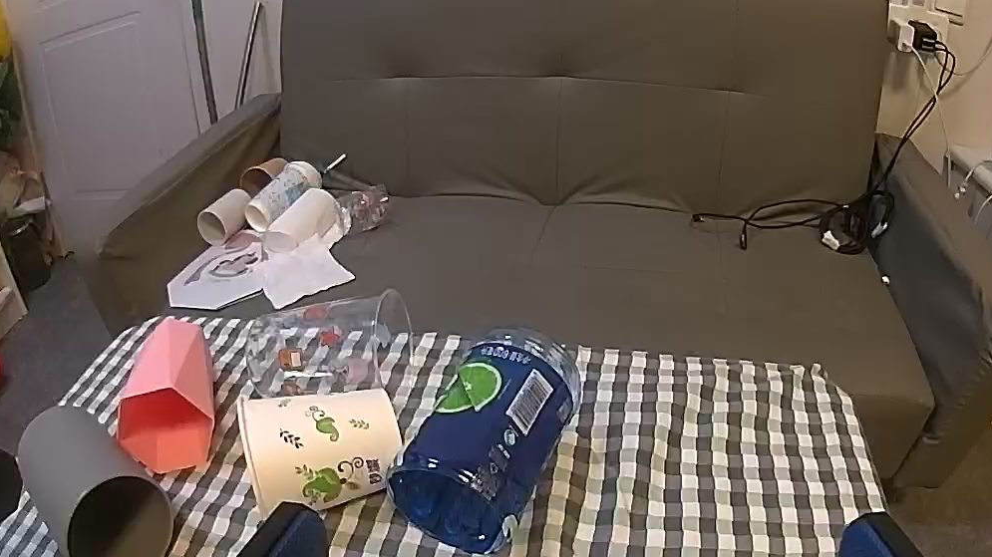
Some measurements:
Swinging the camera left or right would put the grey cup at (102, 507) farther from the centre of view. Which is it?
Right.
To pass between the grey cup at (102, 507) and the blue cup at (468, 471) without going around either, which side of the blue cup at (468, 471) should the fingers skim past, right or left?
Left.
